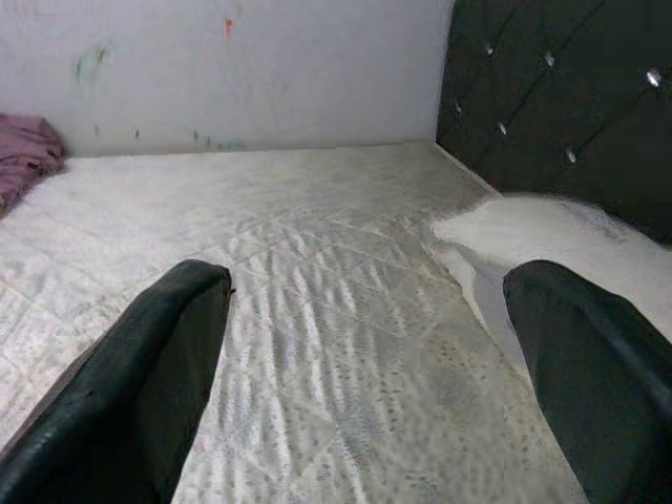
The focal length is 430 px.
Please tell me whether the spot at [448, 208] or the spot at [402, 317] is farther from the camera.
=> The spot at [448, 208].
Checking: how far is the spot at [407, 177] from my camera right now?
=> 127.0 centimetres.
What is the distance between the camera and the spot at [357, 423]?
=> 53.7 centimetres.
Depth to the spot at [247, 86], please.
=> 137.4 centimetres.
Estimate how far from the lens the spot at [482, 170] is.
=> 124.1 centimetres.
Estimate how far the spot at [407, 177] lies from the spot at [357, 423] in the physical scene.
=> 86.9 centimetres.
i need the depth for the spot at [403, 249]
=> 91.6 centimetres.
